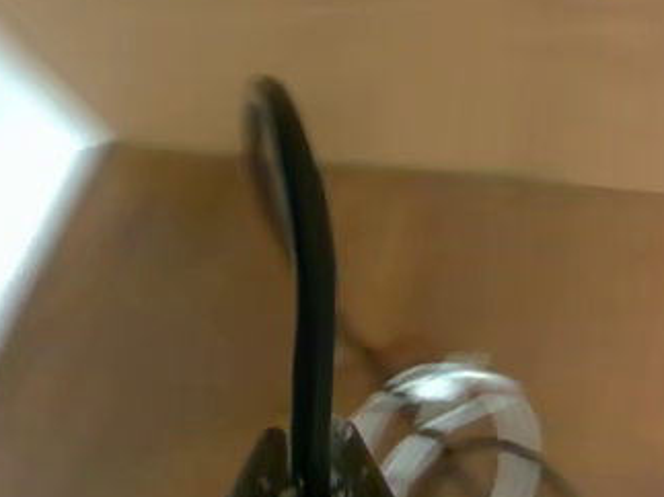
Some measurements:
<question>Please estimate how far the surface at [266, 17] lies from the surface at [149, 387]. I need it in cm. Digits only.</question>
<answer>28.5</answer>
<question>At what distance from the camera does the surface at [75, 354] appear (cm)? Digits only.</question>
<answer>54.1</answer>
<question>I want to know how far the surface at [266, 17] is from the camera. I need it in cm. Digits only.</question>
<answer>40.2</answer>
<question>quick check: the surface at [572, 124] or the surface at [354, 272] closer to cam?</question>
<answer>surface at [572, 124]</answer>
